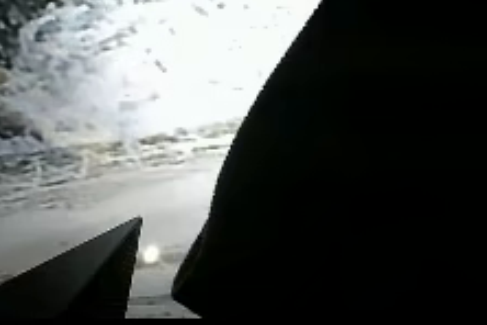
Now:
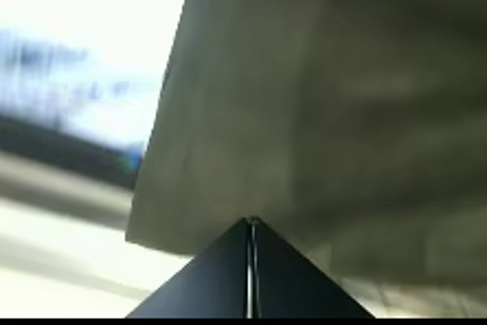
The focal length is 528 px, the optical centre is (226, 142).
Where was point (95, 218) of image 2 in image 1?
out of view
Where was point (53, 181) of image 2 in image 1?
out of view
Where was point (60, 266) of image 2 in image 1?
out of view
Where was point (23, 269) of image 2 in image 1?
out of view
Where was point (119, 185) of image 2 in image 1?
out of view
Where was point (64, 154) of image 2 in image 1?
out of view
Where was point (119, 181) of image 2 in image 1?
out of view
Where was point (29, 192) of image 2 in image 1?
out of view
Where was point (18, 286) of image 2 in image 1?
out of view
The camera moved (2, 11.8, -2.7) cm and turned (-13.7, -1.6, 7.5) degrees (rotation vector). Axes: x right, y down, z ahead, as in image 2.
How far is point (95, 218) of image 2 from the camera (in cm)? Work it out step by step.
Same point in image 1: out of view, so can't triangulate
Depth: about 35.1 cm
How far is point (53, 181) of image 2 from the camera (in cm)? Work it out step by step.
Same point in image 1: out of view, so can't triangulate
Depth: about 33.4 cm
